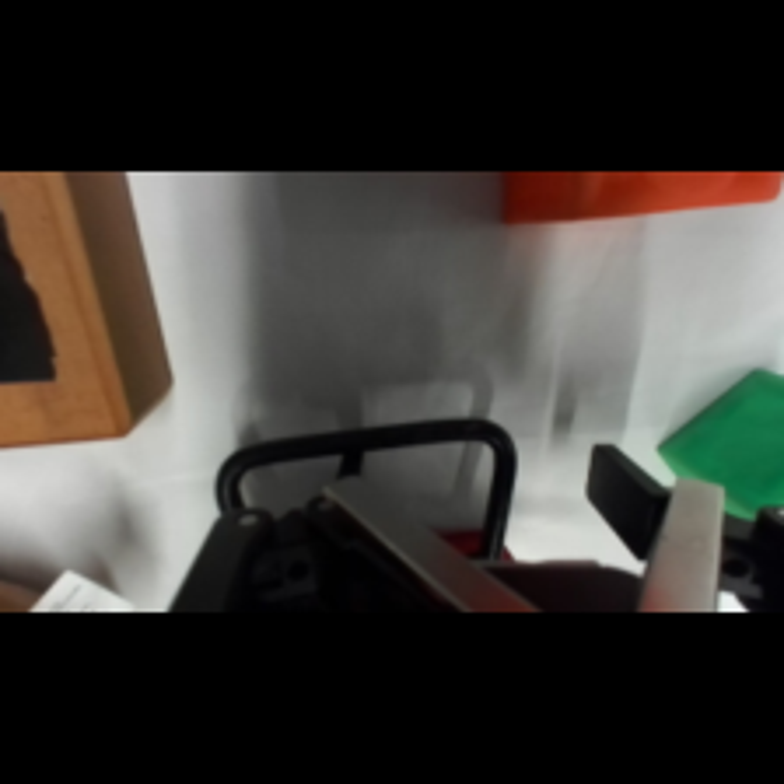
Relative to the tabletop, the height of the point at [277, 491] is zero inches.
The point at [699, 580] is four inches above the tabletop.
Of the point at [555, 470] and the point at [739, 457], the point at [555, 470] is lower.
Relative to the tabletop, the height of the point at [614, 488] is two inches.
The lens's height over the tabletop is six inches.
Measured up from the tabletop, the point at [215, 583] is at four inches.
